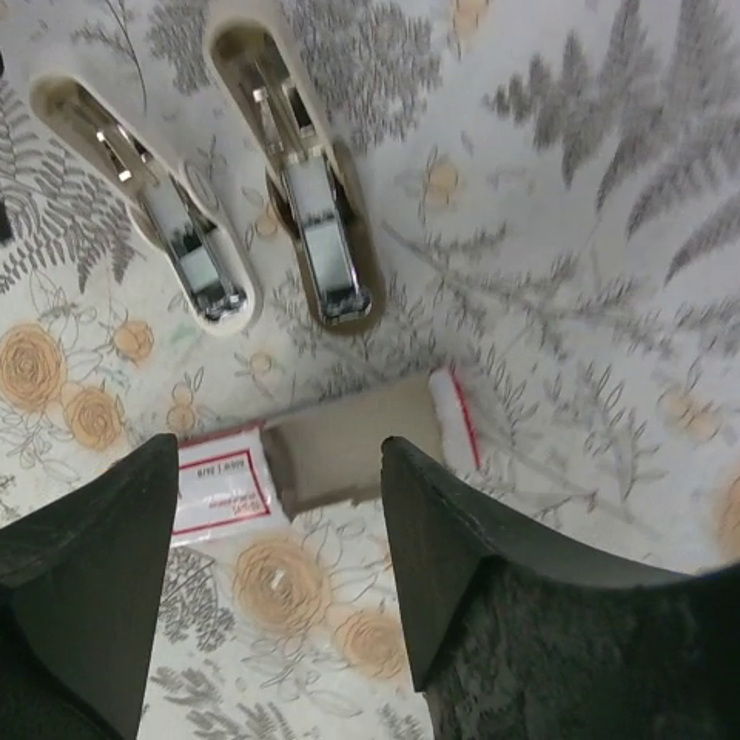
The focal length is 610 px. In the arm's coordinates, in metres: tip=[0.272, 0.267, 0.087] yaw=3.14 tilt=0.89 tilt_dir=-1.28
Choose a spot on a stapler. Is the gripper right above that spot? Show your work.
Stapler: pixel (250, 50)
Going straight down, the gripper lands at: (353, 421)
Offset right in the image ≈ -0.013 m
Offset up in the image ≈ 0.107 m
Image right, in the arm's axes = (cos(yaw), sin(yaw)) = (cos(3.14), sin(3.14)) = (-1.000, 0.002)
Image up, in the arm's axes = (-sin(yaw), cos(yaw)) = (-0.002, -1.000)
Move = offset right × image right + offset up × image up = -0.013 × (-1.000, 0.002) + 0.107 × (-0.002, -1.000) = (0.013, -0.107) m
Target = tip + move = (0.272, 0.267) + (0.013, -0.107) = (0.285, 0.160) m
Distance to move = √(0.013² + (-0.107)²) = 0.108 m
Lined up (within 0.02 m)? 0.108 ≥ 0.02, so no
